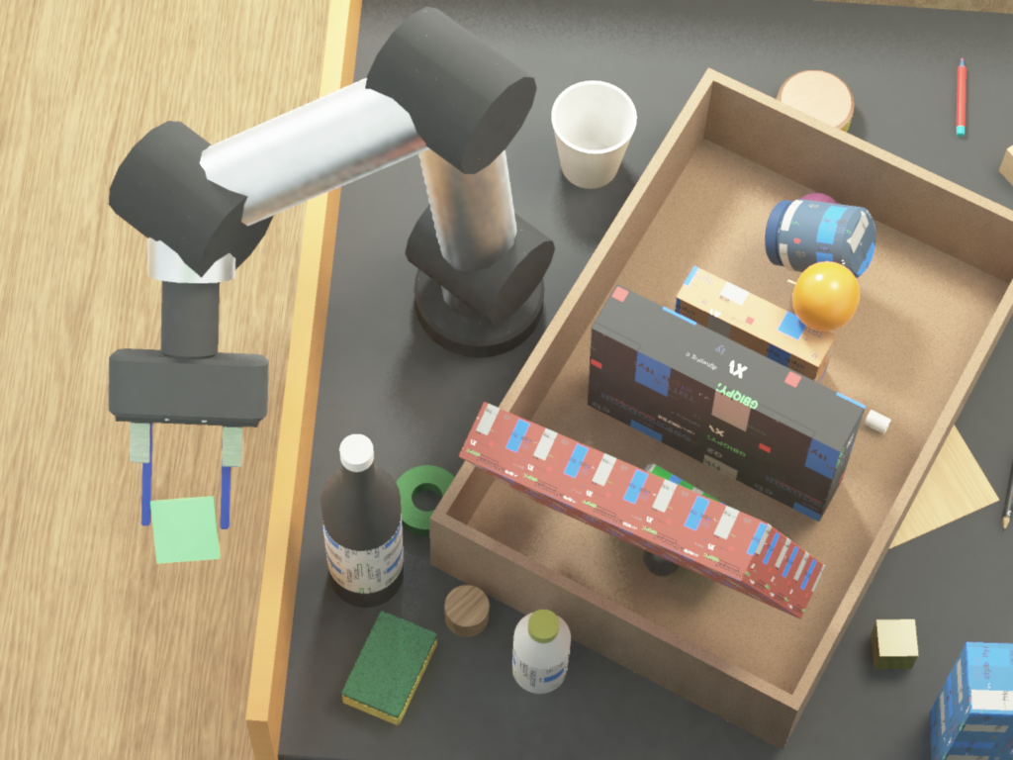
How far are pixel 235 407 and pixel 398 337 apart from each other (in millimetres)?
364

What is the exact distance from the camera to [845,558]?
8.430 feet

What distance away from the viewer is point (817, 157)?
8.870 feet

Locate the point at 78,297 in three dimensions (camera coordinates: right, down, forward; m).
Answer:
(-0.623, -0.120, 3.662)

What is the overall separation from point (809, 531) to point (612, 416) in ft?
0.778

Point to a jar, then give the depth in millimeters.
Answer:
[819,236], 2602 millimeters

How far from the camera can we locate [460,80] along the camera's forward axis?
220.1cm

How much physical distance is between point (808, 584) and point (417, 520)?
1.384 ft

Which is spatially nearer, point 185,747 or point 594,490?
point 594,490

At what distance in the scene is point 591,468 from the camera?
2295 millimetres

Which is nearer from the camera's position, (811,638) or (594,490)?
(594,490)

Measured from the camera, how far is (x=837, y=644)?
2510 millimetres

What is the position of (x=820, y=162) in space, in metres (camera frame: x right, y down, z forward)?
(0.338, -0.234, 2.709)

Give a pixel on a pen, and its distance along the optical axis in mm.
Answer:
(961, 99), 2810 mm

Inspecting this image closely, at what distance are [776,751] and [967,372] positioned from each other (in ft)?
1.401

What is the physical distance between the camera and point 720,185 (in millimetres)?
2762

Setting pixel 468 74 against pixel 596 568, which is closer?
pixel 468 74

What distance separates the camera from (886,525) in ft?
8.068

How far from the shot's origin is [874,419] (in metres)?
2.622
